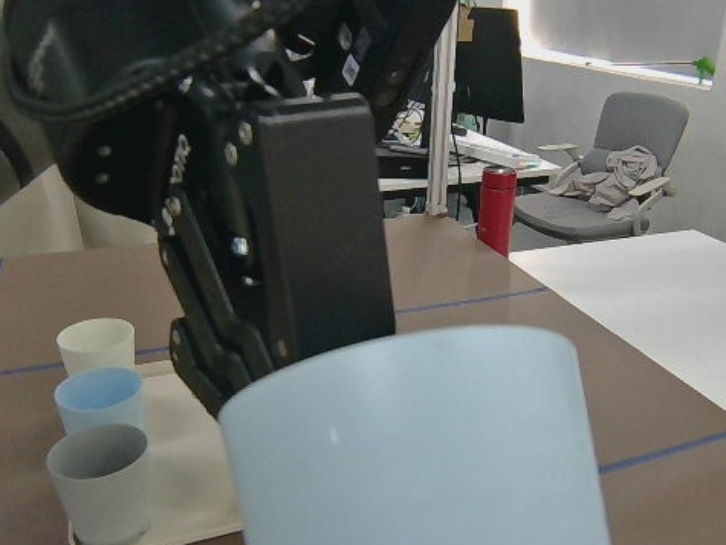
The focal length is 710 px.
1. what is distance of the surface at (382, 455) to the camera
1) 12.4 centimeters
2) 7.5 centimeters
1
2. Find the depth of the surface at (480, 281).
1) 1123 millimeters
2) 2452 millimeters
1
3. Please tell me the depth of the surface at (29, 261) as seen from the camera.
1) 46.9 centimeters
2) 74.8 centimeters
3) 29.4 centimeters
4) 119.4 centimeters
4
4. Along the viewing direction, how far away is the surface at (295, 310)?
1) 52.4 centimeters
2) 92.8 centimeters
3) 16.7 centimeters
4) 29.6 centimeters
3
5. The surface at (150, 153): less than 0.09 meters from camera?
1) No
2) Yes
1
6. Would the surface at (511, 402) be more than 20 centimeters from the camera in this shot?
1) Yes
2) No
2
